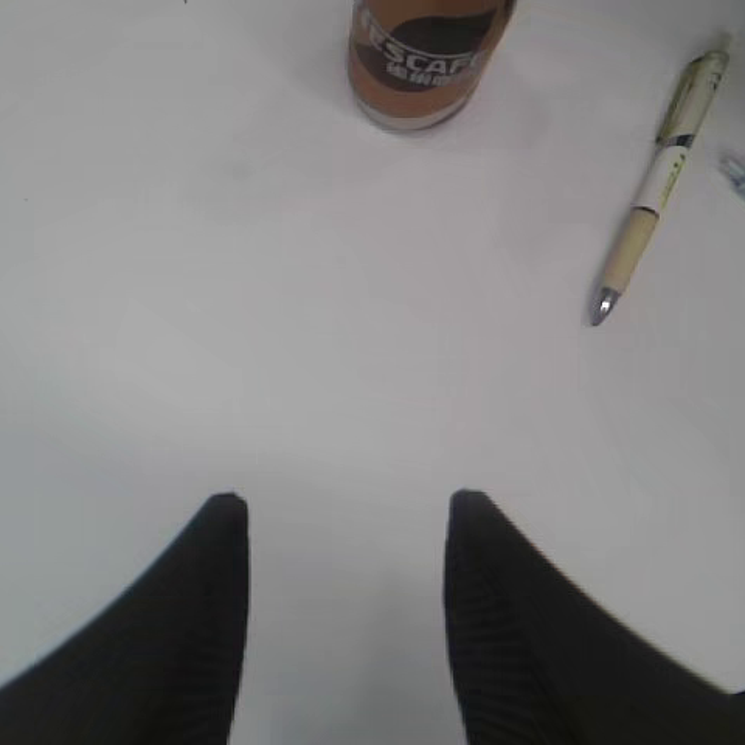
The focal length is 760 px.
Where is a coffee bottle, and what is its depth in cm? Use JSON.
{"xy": [419, 53], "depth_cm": 27.2}
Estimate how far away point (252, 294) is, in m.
0.324
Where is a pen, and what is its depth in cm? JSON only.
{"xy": [702, 76], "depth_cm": 34.0}
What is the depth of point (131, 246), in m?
0.324
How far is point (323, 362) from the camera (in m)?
0.322
